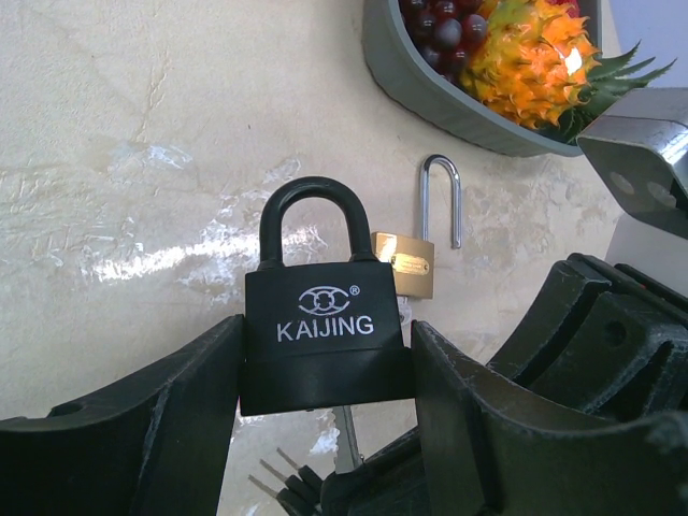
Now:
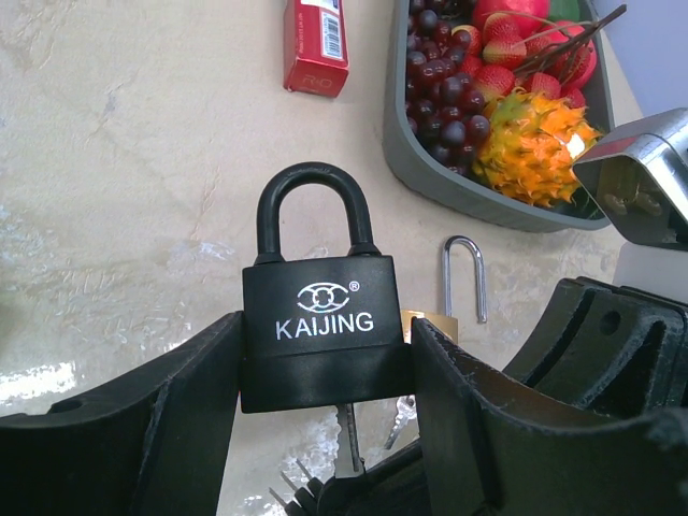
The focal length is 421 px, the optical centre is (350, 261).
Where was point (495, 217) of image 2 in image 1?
[477, 137]
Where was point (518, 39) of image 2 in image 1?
out of view
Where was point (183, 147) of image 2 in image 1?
[118, 18]
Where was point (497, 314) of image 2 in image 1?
[469, 239]
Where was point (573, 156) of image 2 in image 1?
[570, 73]
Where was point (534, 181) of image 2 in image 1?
[526, 98]
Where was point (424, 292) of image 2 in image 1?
[400, 215]
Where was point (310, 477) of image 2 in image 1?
hidden
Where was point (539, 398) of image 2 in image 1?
on the gripper
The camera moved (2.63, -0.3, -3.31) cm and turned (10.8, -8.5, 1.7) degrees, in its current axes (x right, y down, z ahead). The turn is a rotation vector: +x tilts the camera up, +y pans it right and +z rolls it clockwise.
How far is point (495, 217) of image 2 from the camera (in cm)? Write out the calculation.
Match in image 1: (477, 137)
Lens distortion: small
Corrected for the turn = (477, 137) rotated by (-10.8, 8.5, -1.7) degrees = (540, 211)
Parallax in x = 540 − 495 = 45 px
Pixels from centre = 540 − 350 = 190 px
Depth = (focal length × move right − pixels from centre × move ahead) ÷ parallax = (421 × 2.63 − 190 × (-3.31)) ÷ 45 = (1107.23 − (-628.9)) ÷ 45 = 1736.13 ÷ 45 = 38.6 cm
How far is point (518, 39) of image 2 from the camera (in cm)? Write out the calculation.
Match in image 1: out of view, so can't triangulate
Depth by eye ≈ 39.5 cm
